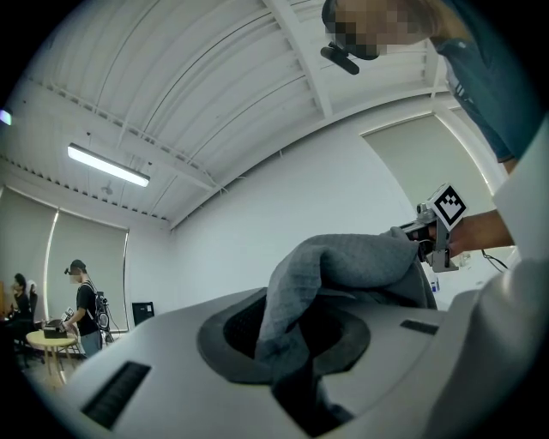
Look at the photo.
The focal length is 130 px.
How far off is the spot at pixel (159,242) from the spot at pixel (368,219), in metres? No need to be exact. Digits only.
3.72
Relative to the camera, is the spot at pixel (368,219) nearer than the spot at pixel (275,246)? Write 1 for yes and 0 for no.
1
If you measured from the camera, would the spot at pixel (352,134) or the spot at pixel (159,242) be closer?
spot at pixel (352,134)
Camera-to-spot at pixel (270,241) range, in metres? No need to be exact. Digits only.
1.41
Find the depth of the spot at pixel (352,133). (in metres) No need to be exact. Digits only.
1.19
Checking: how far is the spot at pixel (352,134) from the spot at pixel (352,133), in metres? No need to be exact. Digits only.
0.02
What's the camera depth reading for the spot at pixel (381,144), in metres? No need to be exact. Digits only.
1.12
